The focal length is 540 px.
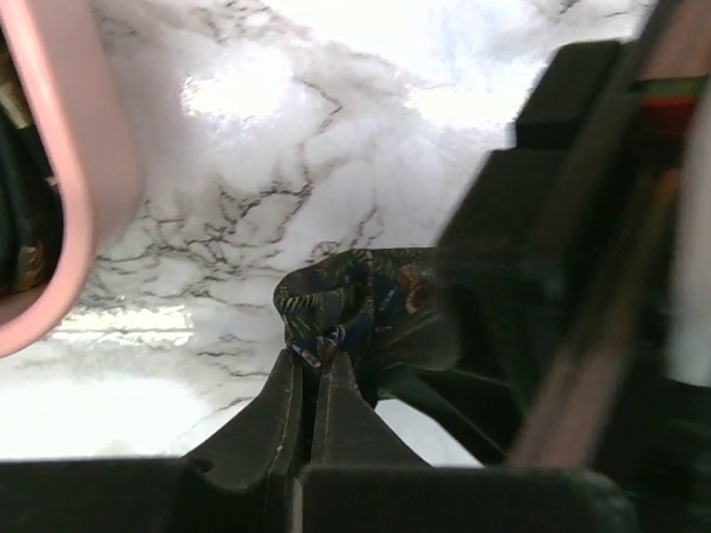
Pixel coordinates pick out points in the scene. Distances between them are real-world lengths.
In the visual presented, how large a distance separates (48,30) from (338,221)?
0.358 feet

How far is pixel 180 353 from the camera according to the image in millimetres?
188

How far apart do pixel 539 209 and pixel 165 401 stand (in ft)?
0.543

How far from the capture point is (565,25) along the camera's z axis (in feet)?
0.611

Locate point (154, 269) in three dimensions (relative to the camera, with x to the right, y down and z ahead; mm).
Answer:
(-68, 1, 181)

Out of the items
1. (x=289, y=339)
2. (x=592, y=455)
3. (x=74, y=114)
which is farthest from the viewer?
(x=289, y=339)

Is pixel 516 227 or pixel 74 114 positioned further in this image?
pixel 74 114

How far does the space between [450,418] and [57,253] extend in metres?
0.108

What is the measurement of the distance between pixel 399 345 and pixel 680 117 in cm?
10.3

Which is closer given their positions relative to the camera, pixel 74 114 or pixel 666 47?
pixel 666 47

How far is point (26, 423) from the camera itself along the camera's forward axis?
18.5cm

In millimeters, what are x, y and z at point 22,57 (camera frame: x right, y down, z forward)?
(-54, -34, 87)

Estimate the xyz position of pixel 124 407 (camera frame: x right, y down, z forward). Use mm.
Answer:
(-84, 51, 189)

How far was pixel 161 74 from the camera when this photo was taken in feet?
0.556

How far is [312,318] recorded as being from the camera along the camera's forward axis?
5.23 inches

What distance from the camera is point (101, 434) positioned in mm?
190

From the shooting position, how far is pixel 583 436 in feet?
0.167

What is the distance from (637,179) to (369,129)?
124 mm

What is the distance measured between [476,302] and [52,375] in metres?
0.170

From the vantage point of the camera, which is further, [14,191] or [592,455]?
[14,191]

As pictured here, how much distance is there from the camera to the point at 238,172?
0.179 m

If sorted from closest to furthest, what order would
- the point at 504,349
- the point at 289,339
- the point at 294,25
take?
the point at 504,349
the point at 289,339
the point at 294,25

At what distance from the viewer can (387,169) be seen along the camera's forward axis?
0.186 m
